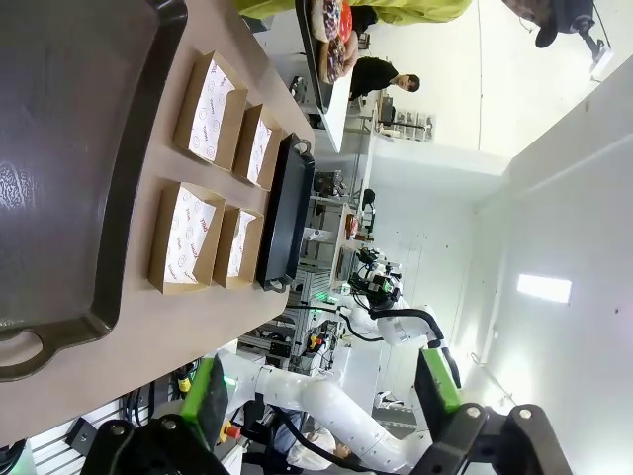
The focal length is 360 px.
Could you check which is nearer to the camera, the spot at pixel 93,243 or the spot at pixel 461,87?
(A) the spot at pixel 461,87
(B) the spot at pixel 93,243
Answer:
B
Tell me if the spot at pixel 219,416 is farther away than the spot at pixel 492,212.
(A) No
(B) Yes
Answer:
A
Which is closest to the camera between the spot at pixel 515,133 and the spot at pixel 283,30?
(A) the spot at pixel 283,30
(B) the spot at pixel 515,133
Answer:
A
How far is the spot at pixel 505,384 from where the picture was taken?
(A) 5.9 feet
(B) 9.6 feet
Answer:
B
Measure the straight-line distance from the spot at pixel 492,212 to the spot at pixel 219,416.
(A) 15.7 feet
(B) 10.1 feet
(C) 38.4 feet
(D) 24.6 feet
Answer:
A
